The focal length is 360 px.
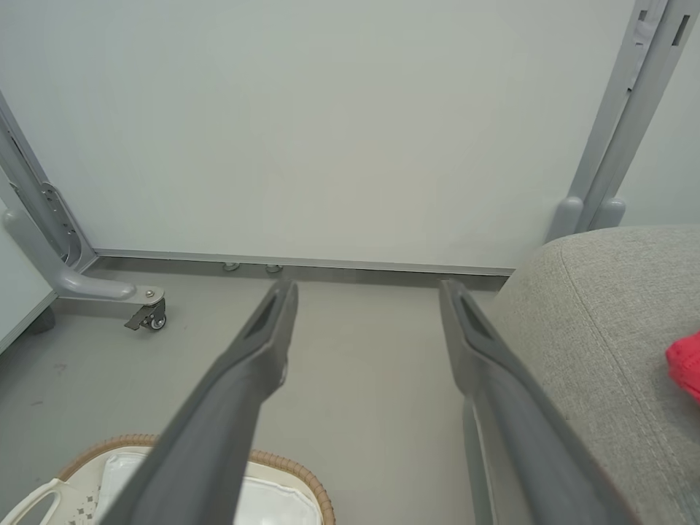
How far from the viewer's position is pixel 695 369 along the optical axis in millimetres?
183

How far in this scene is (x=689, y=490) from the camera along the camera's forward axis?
0.556 feet

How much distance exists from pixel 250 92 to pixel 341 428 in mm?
519

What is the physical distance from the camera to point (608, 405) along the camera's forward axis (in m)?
0.222

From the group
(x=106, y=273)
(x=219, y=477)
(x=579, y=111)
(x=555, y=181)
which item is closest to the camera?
(x=219, y=477)

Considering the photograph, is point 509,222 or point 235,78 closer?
point 235,78

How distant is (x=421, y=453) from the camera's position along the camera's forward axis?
0.497 m

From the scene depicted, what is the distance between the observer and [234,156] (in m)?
0.601

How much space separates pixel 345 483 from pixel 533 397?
48.7cm

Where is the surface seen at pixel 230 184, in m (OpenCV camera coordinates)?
(-0.210, -0.137, 0.635)

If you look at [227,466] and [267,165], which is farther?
[267,165]

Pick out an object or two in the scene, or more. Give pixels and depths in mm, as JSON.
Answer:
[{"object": "seat", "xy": [619, 327], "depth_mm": 247}]

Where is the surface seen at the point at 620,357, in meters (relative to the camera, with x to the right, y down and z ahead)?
(0.182, 0.064, 0.233)

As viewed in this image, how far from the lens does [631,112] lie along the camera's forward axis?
1.594 feet

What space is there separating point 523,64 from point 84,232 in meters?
0.859

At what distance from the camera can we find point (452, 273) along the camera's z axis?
70.2 centimetres

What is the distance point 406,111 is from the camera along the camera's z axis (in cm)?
52.3

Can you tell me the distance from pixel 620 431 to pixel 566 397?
42 millimetres
